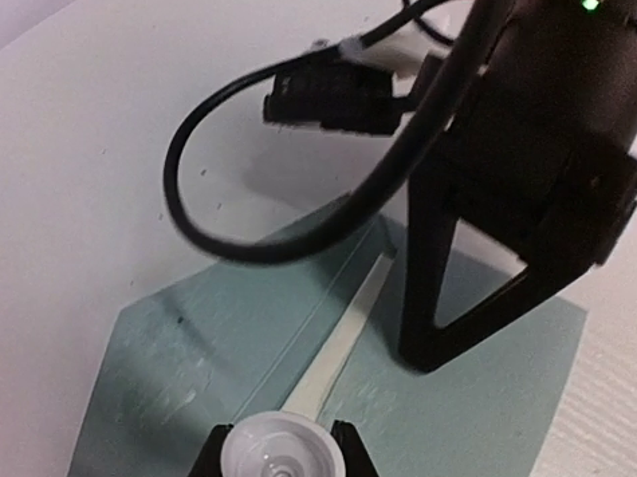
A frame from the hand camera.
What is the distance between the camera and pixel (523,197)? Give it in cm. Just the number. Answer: 11.1
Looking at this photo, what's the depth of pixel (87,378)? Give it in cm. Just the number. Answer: 17.7
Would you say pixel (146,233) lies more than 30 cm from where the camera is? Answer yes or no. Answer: No.
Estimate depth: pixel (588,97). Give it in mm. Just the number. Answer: 106
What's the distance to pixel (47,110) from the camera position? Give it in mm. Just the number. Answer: 290
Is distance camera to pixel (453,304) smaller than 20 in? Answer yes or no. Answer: Yes.
